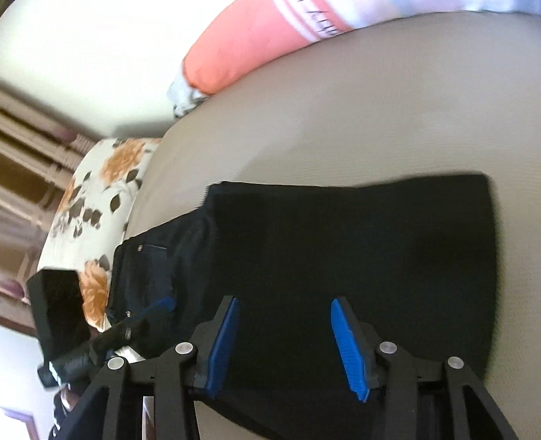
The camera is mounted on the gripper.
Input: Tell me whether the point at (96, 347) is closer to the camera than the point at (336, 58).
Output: Yes
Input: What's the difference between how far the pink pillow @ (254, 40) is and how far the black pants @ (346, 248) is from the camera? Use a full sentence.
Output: With the black pants @ (346, 248) set to zero depth, the pink pillow @ (254, 40) sits at 0.182 m.
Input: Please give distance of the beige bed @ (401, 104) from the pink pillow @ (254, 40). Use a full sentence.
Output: In the real scene, the beige bed @ (401, 104) and the pink pillow @ (254, 40) are separated by 0.306 m, point to point.
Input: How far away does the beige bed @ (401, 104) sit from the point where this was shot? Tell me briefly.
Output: The scene depth at the beige bed @ (401, 104) is 0.187 m.
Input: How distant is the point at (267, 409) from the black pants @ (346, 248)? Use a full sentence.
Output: A straight line from the black pants @ (346, 248) to the point at (267, 409) would be 0.141 m long.
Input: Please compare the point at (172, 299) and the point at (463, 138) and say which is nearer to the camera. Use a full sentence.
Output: Of the point at (463, 138) and the point at (172, 299), the one nearer the lens is the point at (463, 138).
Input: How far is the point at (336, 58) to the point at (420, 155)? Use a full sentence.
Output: The point at (336, 58) and the point at (420, 155) sit about 0.213 m from each other.
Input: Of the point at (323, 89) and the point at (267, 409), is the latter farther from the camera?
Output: No
